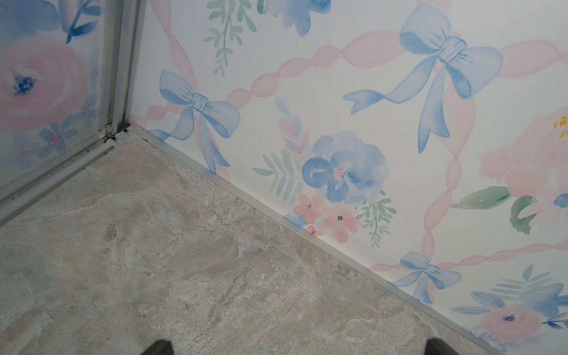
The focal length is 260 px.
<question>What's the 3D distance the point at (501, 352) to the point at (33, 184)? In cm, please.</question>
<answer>approx. 105.5 cm</answer>
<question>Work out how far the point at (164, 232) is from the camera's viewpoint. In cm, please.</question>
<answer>approx. 39.1 cm</answer>
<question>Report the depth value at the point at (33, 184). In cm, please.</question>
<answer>approx. 39.9 cm</answer>
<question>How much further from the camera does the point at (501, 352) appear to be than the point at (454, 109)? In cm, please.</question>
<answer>approx. 23.7 cm</answer>
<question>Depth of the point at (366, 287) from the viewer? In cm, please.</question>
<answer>approx. 51.7 cm</answer>
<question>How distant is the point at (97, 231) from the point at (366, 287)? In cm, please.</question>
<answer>approx. 47.3 cm</answer>
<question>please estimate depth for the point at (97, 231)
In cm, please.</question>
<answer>approx. 34.8 cm</answer>
